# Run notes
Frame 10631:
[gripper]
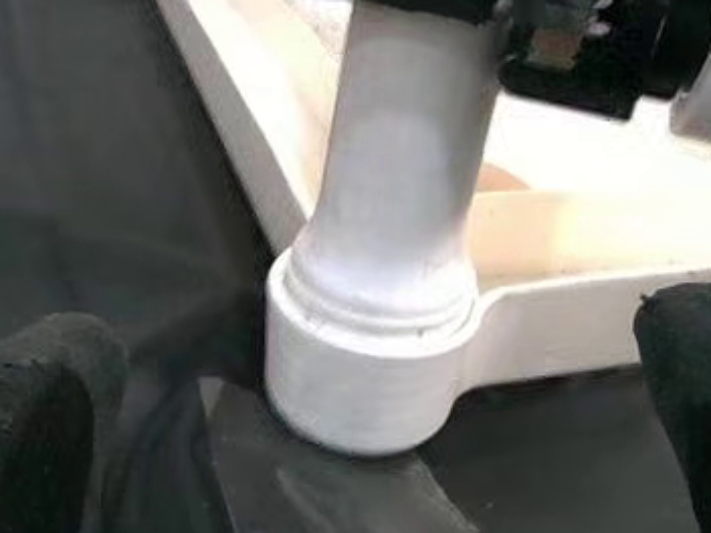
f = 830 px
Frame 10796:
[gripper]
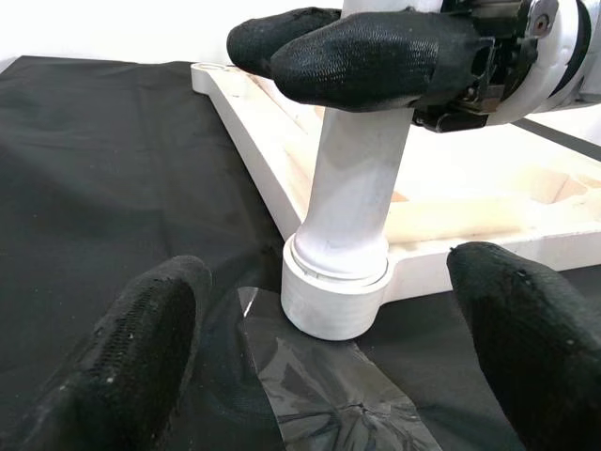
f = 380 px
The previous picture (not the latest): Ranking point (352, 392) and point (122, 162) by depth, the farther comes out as point (122, 162).
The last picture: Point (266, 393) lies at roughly 15.4 centimetres from the camera.
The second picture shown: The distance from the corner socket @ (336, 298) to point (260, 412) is 5.4 centimetres.
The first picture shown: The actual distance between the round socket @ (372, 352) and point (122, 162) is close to 17.0 centimetres.
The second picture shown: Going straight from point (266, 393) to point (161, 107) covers 38.3 centimetres.
